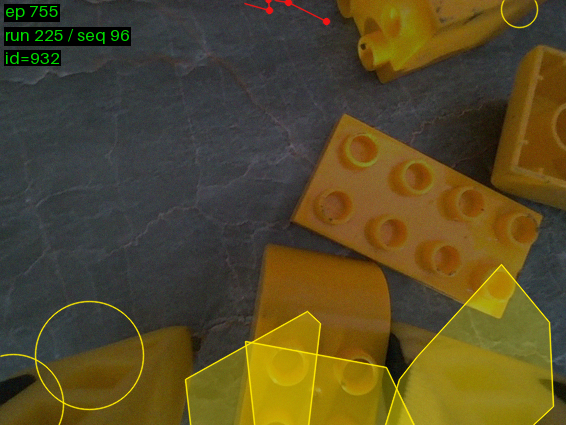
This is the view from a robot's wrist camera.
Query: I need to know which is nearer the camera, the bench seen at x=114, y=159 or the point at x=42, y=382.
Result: The point at x=42, y=382 sits closer.
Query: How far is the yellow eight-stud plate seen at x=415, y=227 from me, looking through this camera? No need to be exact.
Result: Somewhere near 9 centimetres.
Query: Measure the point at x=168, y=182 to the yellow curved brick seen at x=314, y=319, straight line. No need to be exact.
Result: About 5 centimetres, straight-line.
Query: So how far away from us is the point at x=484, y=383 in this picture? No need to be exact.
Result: Roughly 7 centimetres from the viewpoint.
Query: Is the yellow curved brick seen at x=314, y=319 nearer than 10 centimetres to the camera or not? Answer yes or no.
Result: Yes.
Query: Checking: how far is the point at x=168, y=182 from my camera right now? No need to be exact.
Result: Close to 10 centimetres.
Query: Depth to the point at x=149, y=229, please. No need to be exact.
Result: The point at x=149, y=229 sits about 10 centimetres away.
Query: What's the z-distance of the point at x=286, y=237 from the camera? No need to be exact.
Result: 10 centimetres, roughly.
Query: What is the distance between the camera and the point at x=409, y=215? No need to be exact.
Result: 9 centimetres from the camera.
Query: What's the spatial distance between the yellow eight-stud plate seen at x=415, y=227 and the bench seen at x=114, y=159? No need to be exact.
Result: Looks like 8 centimetres.
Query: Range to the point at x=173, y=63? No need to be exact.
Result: It's roughly 10 centimetres from the lens.
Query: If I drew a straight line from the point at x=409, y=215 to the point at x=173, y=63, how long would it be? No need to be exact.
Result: Best guess: 8 centimetres.
